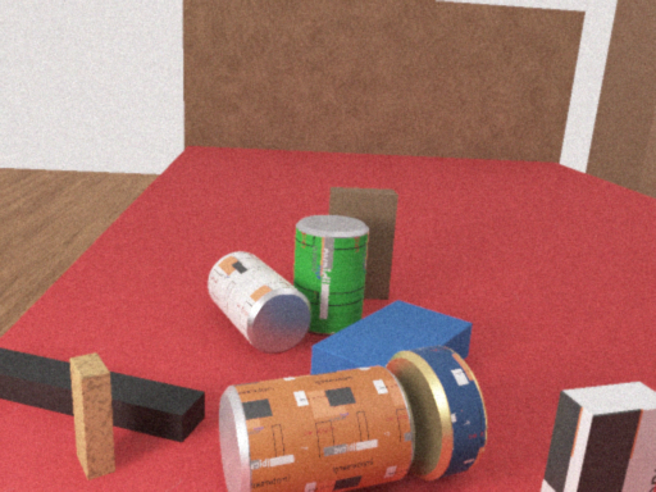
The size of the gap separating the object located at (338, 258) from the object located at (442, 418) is 16 centimetres.
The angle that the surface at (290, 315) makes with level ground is 90 deg.
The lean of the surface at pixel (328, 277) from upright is 0 deg.
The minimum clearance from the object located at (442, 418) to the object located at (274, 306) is 14 centimetres.
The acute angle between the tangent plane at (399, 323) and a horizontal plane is 0 deg.
